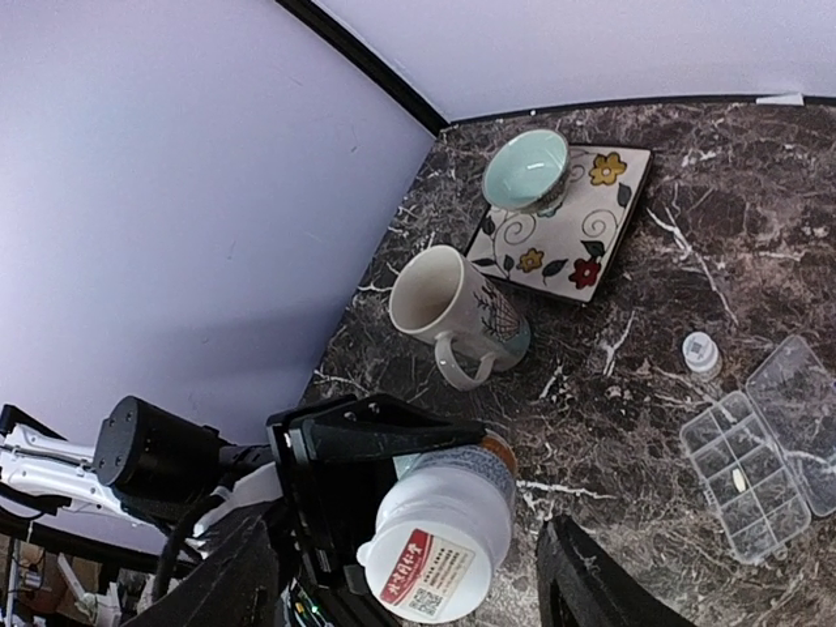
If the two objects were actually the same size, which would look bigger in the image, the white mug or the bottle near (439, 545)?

The bottle.

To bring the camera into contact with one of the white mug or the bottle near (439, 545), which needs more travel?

The white mug.

